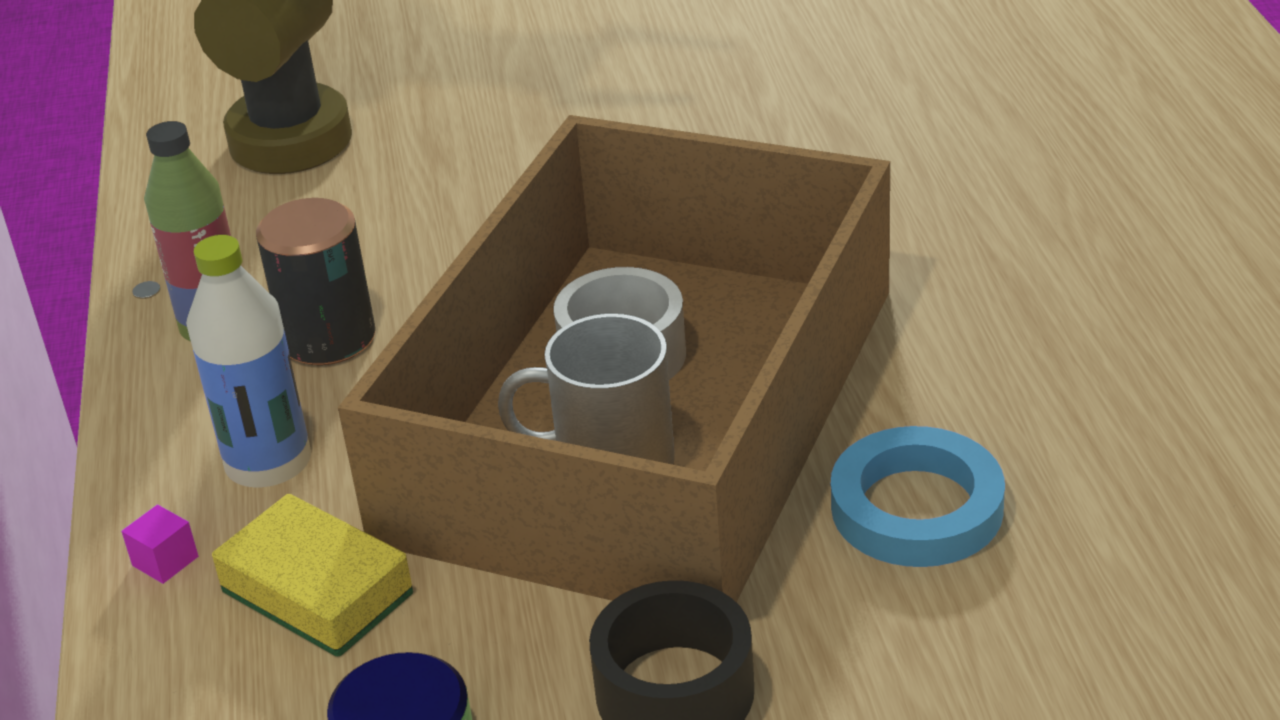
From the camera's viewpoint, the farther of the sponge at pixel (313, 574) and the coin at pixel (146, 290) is the coin.
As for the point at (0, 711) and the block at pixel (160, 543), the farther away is the point at (0, 711).
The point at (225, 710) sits 1.24 m from the camera.
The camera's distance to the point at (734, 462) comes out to 1.22 m.
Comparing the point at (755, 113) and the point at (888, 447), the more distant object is the point at (755, 113).
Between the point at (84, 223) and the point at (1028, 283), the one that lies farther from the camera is the point at (84, 223).
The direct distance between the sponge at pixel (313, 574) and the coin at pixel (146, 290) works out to 0.43 m.
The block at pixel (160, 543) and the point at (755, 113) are 0.71 m apart.
